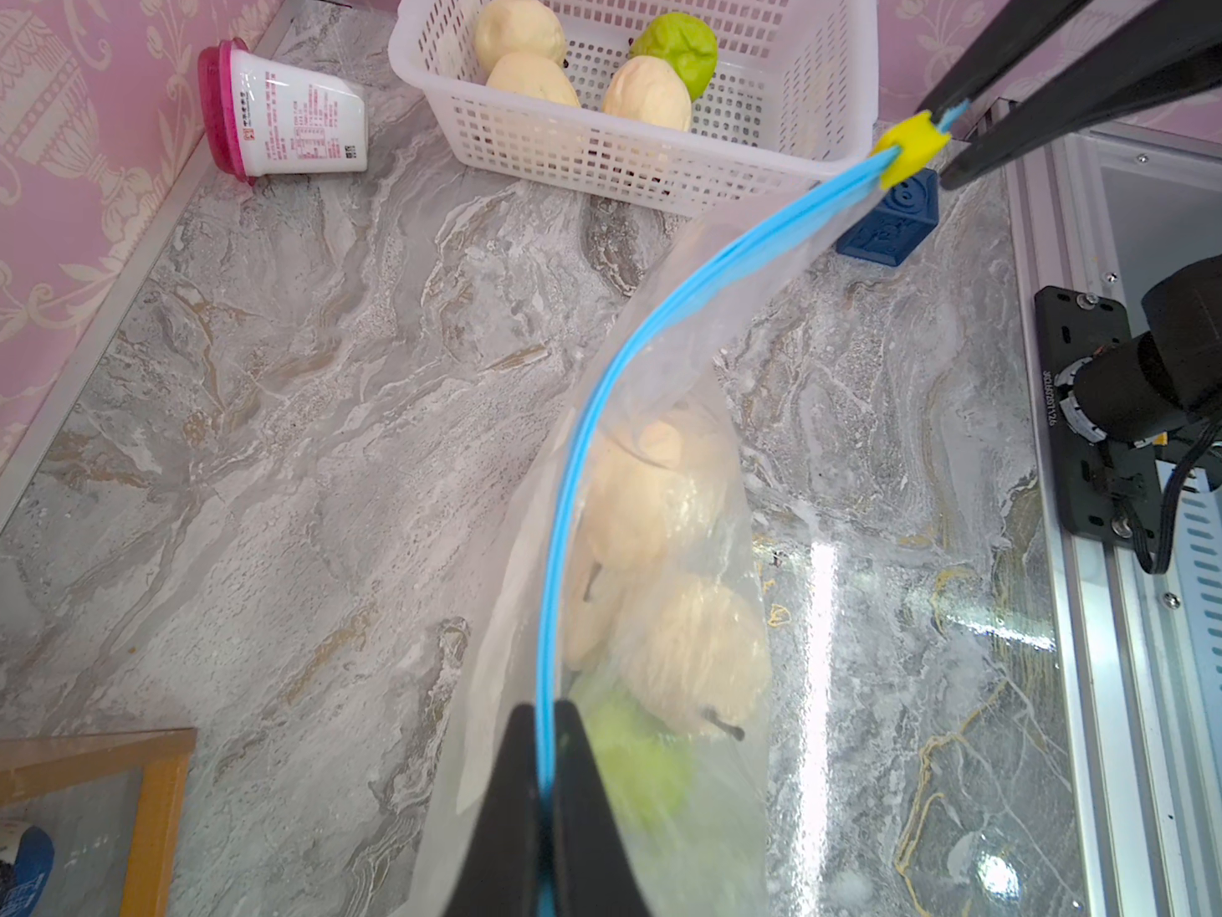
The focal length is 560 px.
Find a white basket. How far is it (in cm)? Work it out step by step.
Pixel: (617, 159)
Edges: (391, 66), (878, 66)
Size in pixels = 878 - 391 = 487 px
Real size ≈ 35.8 cm
Depth = focal length * real size / size in pixels = 560 * 35.8 / 487 = 41.2 cm
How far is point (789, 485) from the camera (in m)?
0.410
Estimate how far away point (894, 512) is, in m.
0.407
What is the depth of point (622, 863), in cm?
6.3
